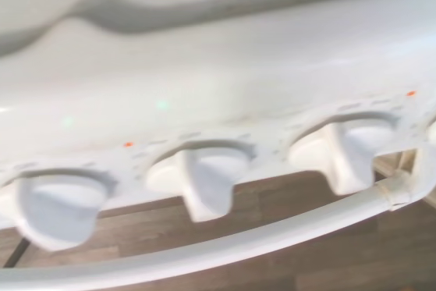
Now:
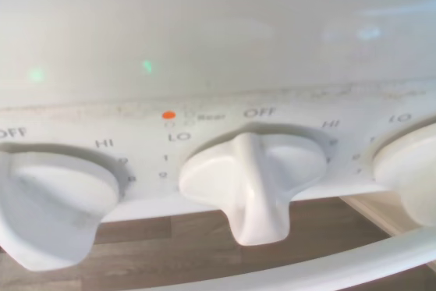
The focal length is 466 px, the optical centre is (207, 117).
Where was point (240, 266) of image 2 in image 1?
[260, 223]
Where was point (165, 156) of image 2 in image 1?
[134, 167]
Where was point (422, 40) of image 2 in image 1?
[279, 88]
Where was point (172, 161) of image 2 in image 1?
[140, 169]
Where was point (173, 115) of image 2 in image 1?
[132, 143]
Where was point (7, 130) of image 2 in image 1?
[25, 164]
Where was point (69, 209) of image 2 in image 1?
[73, 208]
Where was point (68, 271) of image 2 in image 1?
[105, 239]
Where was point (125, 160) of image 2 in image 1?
[107, 171]
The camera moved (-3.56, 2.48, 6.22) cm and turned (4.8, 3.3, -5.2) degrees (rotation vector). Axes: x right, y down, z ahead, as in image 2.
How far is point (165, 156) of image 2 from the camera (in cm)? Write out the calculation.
Same point in image 1: (134, 167)
Lens distortion: small
Without the rotation = (134, 167) rotated by (-4.8, -3.3, 5.2) degrees = (99, 199)
Shift in x = 99 - 165 = -66 px
Pixels from centre = 99 - 207 = -108 px
Depth = (focal length × move right - pixels from centre × move ahead) / shift = (466 × (-3.56) - (-108) × 6.22) / (-66) = (-1658.96 - (-671.76)) / (-66) = -987.2 / (-66) = 15.0 cm
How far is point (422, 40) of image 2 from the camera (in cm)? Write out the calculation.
Same point in image 1: (279, 88)
Lens distortion: small
Without the rotation = (279, 88) rotated by (-4.8, -3.3, 5.2) degrees = (252, 132)
Shift in x = 252 - 422 = -170 px
Pixels from centre = 252 - 207 = 45 px
Depth = (focal length × move right - pixels from centre × move ahead) / shift = (466 × (-3.56) - 45 × 6.22) / (-170) = (-1658.96 - 279.9) / (-170) = -1938.86 / (-170) = 11.4 cm
